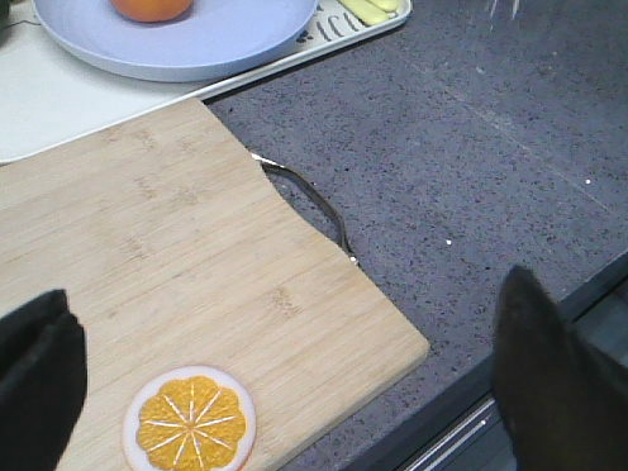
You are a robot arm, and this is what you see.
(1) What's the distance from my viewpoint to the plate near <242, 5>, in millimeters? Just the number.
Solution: 531
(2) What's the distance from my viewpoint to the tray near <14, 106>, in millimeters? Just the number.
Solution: 428
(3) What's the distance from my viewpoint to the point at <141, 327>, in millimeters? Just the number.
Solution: 313
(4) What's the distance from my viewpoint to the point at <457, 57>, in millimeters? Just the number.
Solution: 509
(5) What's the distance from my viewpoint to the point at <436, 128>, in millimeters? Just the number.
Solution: 449
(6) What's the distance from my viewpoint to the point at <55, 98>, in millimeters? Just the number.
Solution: 437
